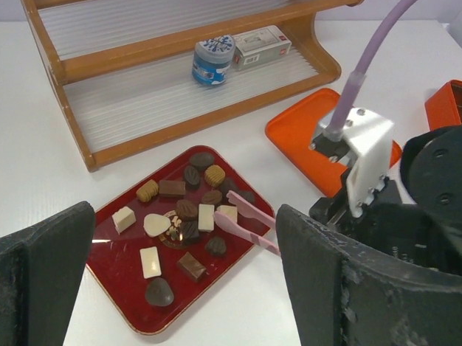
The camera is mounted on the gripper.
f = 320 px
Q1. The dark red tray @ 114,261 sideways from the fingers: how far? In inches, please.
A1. 3.9 in to the left

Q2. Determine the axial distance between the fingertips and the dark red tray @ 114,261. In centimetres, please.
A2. roughly 8.2 cm

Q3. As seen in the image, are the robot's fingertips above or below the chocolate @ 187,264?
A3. above

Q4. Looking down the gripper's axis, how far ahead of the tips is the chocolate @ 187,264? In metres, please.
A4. roughly 0.080 m

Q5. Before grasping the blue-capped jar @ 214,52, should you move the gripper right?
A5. yes

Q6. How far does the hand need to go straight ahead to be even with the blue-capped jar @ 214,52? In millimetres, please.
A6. roughly 379 mm

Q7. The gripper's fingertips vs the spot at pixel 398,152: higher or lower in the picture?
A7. lower

